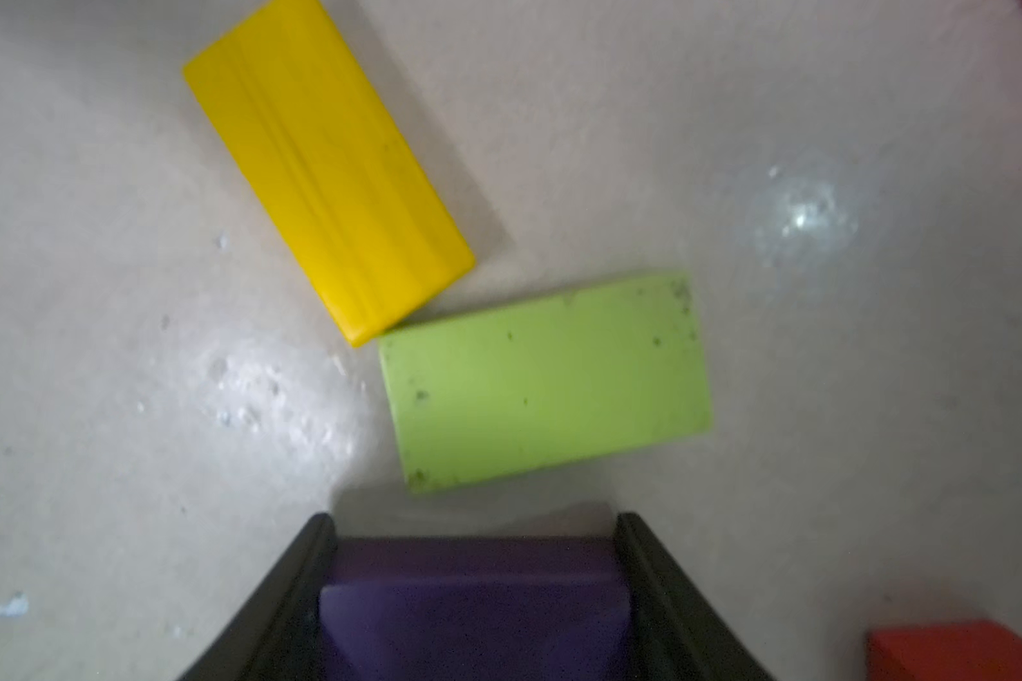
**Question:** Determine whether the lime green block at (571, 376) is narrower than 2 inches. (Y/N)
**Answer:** Y

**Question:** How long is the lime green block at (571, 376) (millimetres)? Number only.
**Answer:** 60

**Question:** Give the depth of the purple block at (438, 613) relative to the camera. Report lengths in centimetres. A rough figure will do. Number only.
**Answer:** 8

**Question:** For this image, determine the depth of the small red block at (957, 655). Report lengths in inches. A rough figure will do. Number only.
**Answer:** 4

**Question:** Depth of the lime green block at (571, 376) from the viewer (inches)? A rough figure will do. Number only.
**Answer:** 3

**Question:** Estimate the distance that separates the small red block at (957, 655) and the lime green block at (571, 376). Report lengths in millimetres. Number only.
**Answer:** 105

